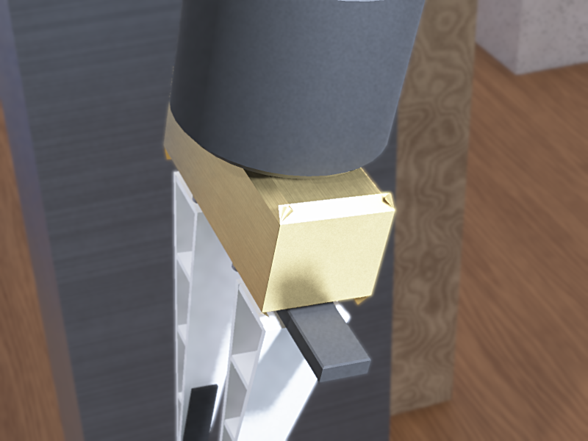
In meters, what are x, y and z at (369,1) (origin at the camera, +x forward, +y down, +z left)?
(0.268, -0.052, -0.018)

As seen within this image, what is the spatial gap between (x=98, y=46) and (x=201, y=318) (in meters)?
0.42

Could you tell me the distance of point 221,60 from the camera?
0.28 metres

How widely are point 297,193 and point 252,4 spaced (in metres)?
0.05

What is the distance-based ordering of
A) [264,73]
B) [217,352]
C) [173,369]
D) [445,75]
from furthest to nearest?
1. [445,75]
2. [173,369]
3. [217,352]
4. [264,73]

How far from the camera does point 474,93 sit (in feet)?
8.11

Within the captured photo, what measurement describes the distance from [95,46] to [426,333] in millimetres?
891

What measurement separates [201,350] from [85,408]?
55.1 centimetres

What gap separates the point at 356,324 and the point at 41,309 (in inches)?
18.18

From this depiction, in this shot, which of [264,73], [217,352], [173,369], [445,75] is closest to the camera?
[264,73]

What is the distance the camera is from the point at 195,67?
289 mm

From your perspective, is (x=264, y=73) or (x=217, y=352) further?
(x=217, y=352)

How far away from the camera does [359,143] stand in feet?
0.97

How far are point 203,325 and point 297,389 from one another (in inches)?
2.14

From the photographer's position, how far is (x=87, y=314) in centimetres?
86.7

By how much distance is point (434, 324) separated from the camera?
154.0 centimetres

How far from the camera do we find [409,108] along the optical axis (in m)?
1.34

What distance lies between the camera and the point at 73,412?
39.82 inches

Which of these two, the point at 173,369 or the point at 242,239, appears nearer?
the point at 242,239

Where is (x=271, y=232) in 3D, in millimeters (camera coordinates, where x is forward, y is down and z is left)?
(291, 3, 6)

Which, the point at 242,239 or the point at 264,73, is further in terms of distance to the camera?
the point at 242,239

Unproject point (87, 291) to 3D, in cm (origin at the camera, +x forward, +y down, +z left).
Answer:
(85.6, 5.4, 15.9)

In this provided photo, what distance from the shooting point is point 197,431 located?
16.28 inches
